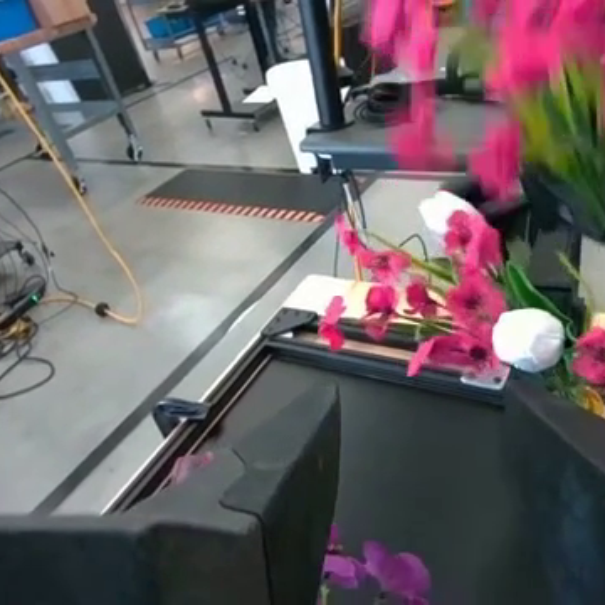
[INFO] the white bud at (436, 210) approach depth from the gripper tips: 287 millimeters
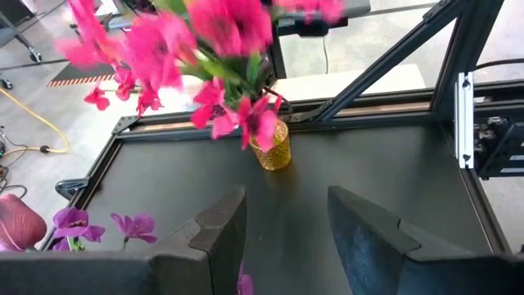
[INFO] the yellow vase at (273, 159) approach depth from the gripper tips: 355 millimeters
